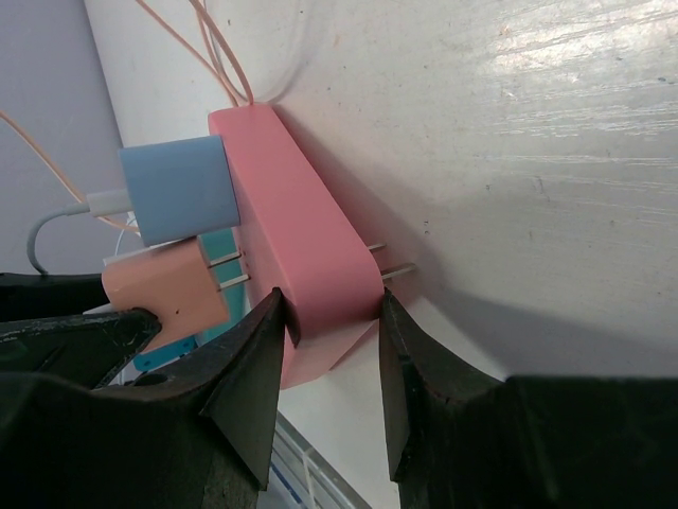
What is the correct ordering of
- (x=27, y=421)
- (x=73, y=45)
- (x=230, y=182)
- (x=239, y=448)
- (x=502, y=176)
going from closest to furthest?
(x=27, y=421) → (x=239, y=448) → (x=502, y=176) → (x=230, y=182) → (x=73, y=45)

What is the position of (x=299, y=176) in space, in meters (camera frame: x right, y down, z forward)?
(-0.019, -0.029, 0.162)

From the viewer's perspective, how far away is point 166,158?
0.561 ft

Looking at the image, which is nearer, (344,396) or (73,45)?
(344,396)

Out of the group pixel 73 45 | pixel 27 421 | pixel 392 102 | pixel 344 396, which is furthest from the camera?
pixel 73 45

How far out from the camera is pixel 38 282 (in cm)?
19.4

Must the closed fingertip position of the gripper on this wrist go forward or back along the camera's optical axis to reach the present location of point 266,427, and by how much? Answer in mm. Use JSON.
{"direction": "back", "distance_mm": 41}

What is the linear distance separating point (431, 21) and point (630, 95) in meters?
0.06

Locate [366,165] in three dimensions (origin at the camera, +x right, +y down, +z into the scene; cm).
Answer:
(0.7, -3.4, 16.4)

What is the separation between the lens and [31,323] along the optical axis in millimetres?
162

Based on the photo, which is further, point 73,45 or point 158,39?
point 73,45

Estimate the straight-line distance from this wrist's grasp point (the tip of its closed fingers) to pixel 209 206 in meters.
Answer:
0.07

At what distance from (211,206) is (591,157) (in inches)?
5.57

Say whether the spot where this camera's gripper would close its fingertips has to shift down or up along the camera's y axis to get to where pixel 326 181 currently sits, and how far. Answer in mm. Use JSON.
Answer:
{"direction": "up", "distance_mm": 50}

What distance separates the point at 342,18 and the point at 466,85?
2.48 inches

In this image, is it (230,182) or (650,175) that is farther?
(230,182)

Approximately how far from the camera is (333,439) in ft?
0.88

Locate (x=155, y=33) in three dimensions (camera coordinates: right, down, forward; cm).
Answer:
(-16.2, -18.5, 34.8)

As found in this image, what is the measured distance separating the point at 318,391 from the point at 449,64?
210 millimetres

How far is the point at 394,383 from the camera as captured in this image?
0.09 meters

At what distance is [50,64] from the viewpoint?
0.59 metres

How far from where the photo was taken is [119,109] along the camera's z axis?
584 mm

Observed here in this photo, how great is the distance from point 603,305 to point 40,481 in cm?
11.1

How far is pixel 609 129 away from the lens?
0.09 m

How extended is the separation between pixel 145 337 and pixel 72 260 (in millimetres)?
571

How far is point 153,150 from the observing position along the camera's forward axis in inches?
6.75

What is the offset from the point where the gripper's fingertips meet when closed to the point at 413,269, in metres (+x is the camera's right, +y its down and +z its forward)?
(0.030, -0.012, 0.007)
